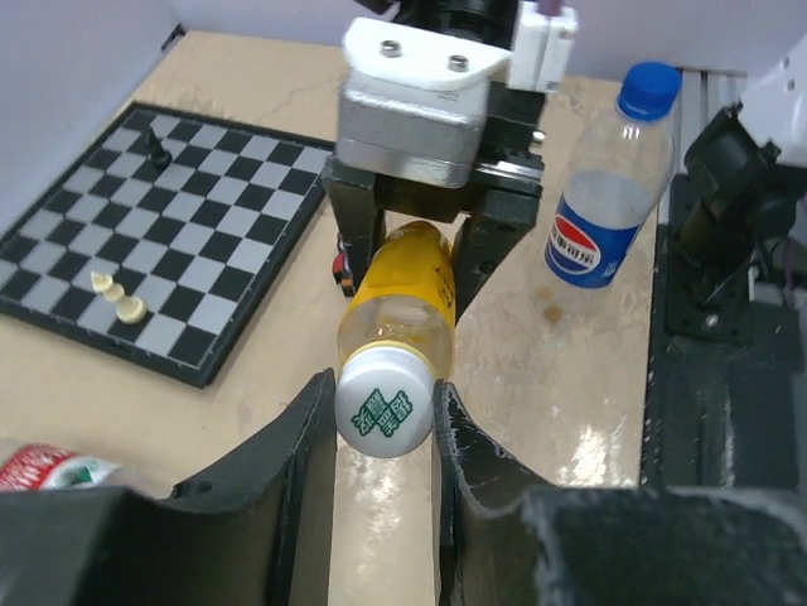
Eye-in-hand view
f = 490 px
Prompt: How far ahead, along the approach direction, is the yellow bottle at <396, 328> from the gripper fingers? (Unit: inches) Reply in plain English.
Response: The remaining forward travel before the fingers are even with the yellow bottle at <396, 328> is 0.8 in.

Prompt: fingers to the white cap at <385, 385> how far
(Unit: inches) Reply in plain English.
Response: The distance separating the white cap at <385, 385> from the fingertips is 0.6 in.

